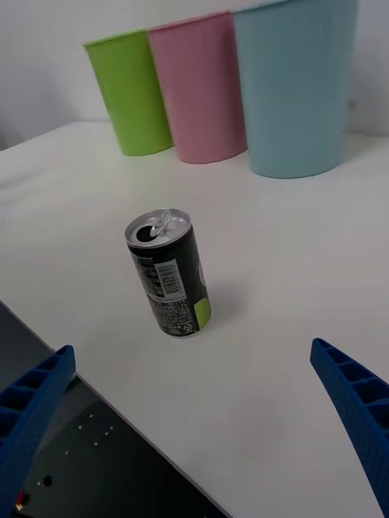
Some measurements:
The can is approximately 1.9 in in width.
The length of the can is about 4.4 in.
In this image, the depth of the lime green bin located at x=126, y=74 is roughly 24.1 in.
